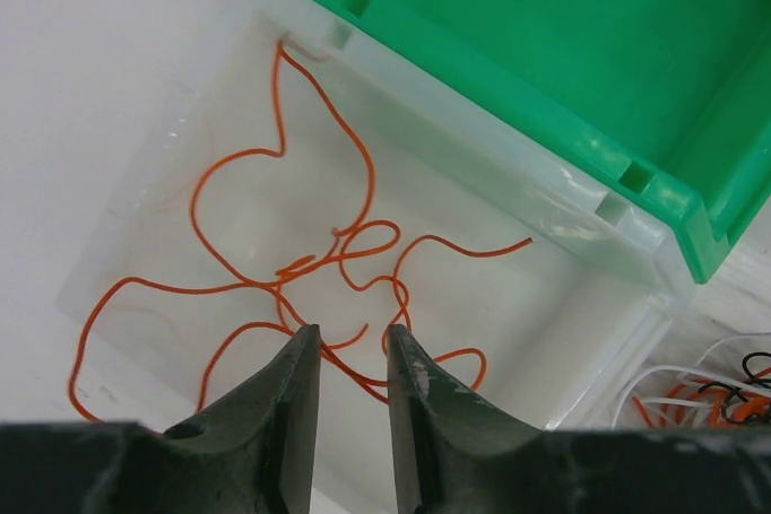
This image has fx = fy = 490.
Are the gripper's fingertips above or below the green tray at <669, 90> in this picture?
below
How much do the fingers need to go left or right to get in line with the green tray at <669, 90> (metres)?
right by 0.13 m
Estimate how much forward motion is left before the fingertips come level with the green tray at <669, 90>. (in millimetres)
100 mm
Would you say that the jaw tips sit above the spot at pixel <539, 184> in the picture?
no
